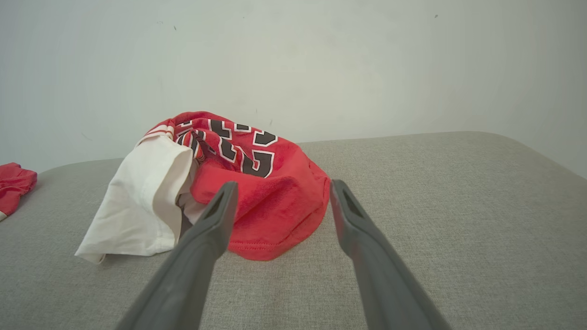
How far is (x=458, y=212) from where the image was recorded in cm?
23.6

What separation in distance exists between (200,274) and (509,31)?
71.0 centimetres

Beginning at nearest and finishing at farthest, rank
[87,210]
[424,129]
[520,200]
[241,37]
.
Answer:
[520,200], [87,210], [241,37], [424,129]

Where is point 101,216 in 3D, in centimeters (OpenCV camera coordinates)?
(-18.1, 4.8, 20.6)

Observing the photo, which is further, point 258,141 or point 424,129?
point 424,129

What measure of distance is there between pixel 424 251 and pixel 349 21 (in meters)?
0.489

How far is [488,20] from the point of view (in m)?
0.474

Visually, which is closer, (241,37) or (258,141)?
(258,141)

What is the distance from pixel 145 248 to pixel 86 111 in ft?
2.171

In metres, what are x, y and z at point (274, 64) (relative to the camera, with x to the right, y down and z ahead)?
(-0.044, -0.236, 0.553)

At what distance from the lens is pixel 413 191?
10.73 inches

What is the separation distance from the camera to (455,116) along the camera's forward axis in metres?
0.564

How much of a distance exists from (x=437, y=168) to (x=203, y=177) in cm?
30.2

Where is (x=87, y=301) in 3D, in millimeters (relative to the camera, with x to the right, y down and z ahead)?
(-192, 126, 193)

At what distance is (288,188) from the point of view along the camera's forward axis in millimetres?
201

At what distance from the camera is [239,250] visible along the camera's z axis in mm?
208

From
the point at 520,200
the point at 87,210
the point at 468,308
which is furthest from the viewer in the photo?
the point at 87,210

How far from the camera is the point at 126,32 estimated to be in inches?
21.61

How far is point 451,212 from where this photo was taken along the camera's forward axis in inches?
9.33

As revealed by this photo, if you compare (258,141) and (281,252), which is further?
(258,141)

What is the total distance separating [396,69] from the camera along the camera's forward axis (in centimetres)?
53.3

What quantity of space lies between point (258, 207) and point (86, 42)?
2.295 feet
